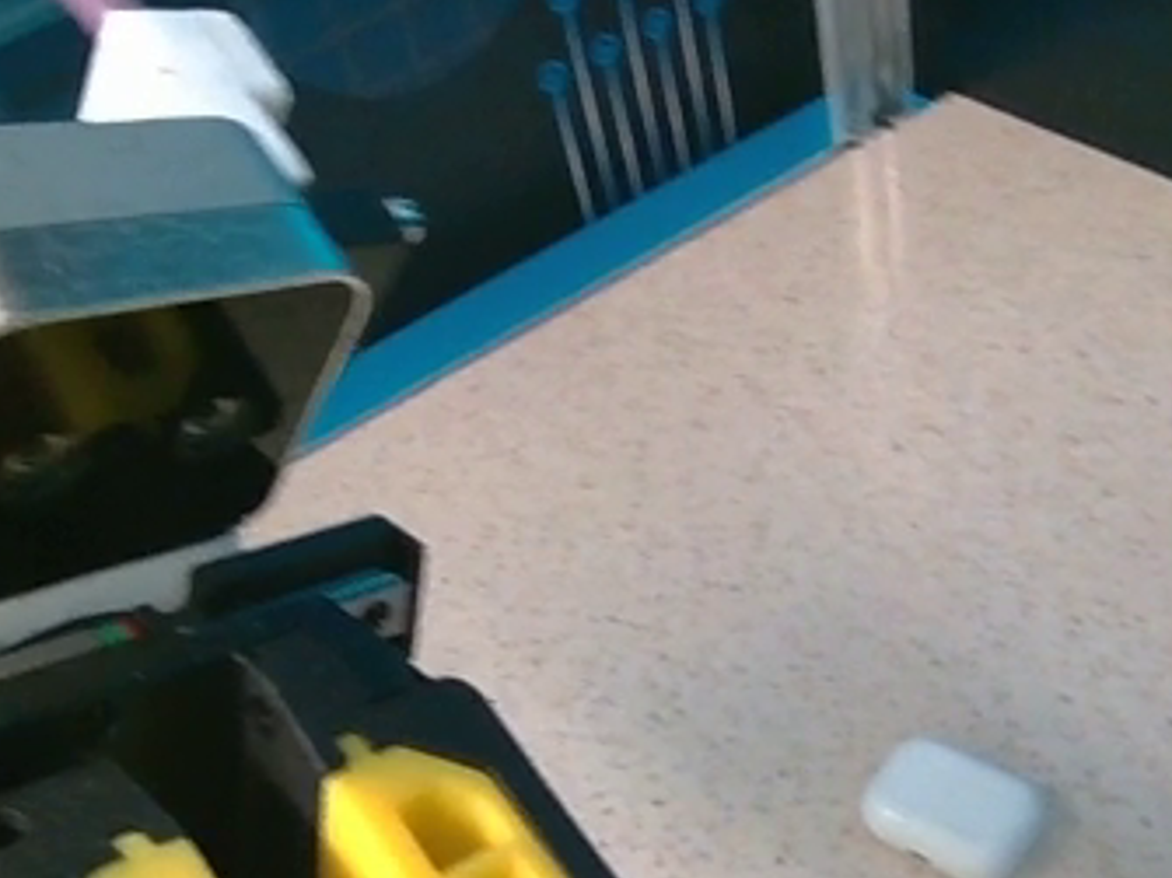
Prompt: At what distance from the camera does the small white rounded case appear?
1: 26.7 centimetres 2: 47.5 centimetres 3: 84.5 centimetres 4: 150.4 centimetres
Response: 2: 47.5 centimetres

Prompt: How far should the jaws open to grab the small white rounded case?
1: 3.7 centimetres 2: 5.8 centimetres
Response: 2: 5.8 centimetres

